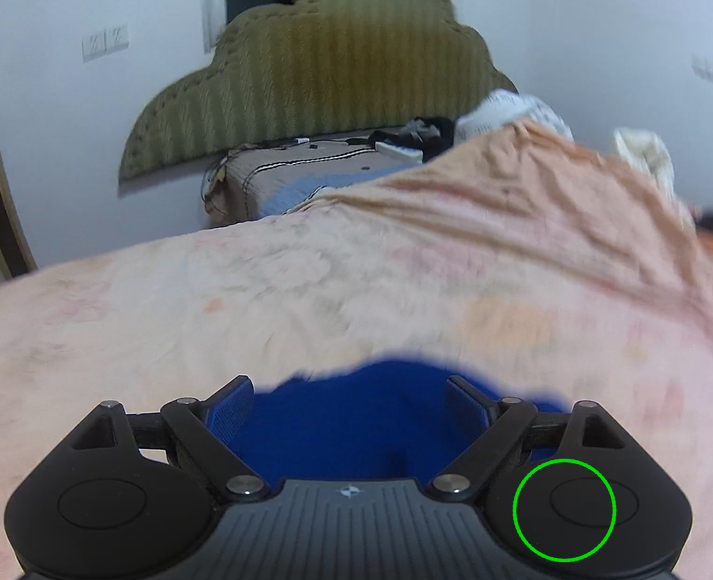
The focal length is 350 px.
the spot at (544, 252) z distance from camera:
40 centimetres
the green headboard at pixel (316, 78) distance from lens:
116 centimetres
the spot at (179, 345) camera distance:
31 centimetres
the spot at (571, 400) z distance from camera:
24 centimetres
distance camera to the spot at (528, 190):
54 centimetres
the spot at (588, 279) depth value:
37 centimetres
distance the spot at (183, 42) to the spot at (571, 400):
139 centimetres
